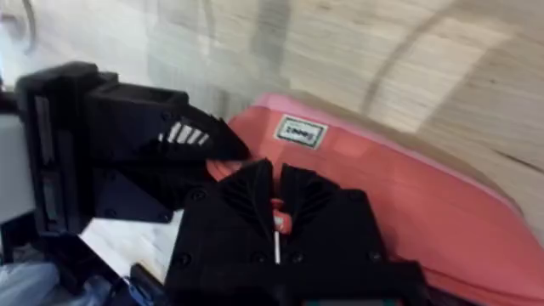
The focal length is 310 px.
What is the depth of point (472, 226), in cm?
16.8
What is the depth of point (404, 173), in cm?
20.7
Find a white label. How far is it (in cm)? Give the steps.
Pixel: (299, 131)
Edge pixels: (279, 125), (322, 137)
Apparent span = sqrt((322 - 279)^2 + (137 - 125)^2) = 45 px
True span ≈ 3.4 cm
Depth = focal length * true span / apparent span = 310 * 3.4 / 45 = 23.4 cm
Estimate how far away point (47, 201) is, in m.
0.186
